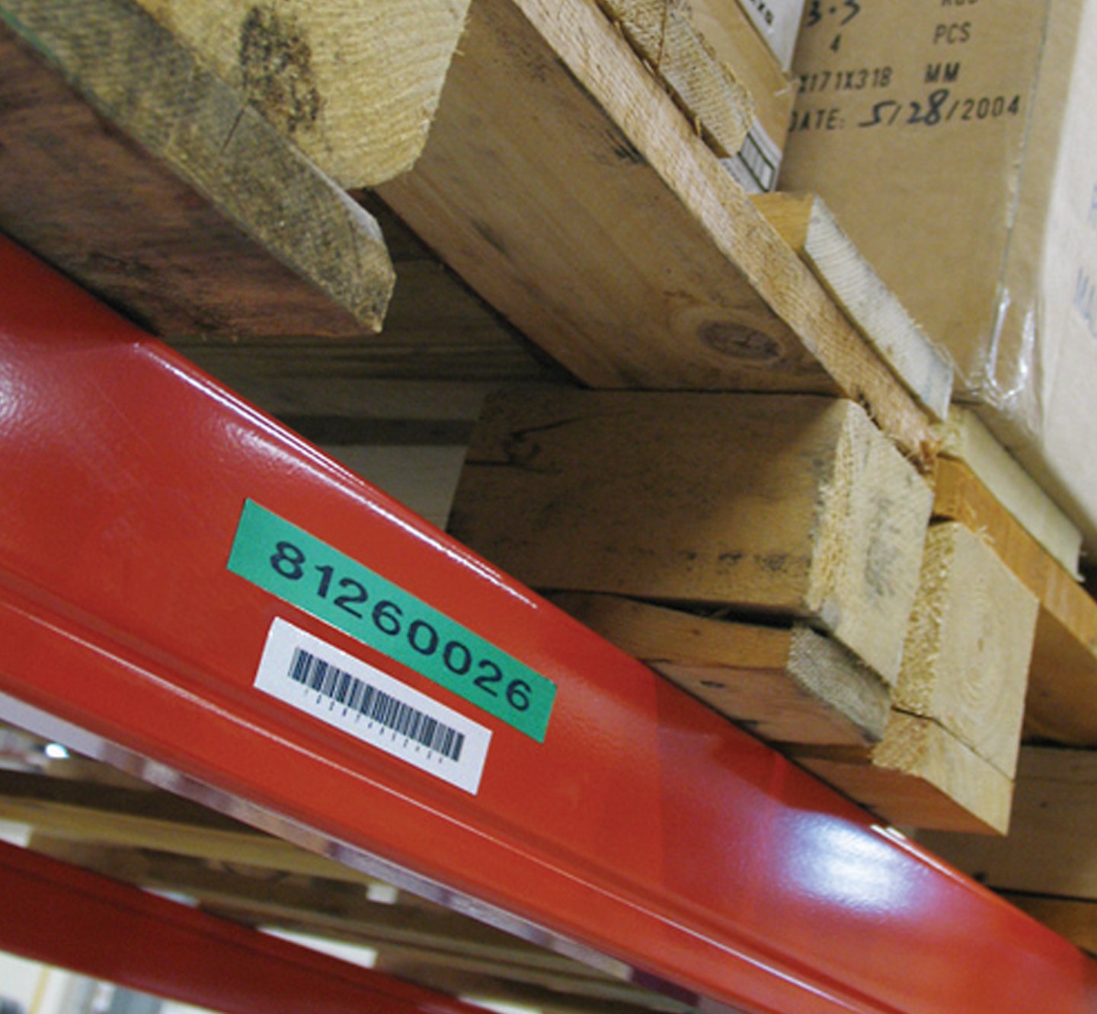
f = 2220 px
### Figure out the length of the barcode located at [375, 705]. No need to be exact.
Approx. 5 centimeters

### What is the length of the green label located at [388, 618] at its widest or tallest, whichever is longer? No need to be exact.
Approx. 10 centimeters

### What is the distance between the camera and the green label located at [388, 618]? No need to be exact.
Approx. 63 centimeters

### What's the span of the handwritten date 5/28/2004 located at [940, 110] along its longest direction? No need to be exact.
Approx. 7 centimeters

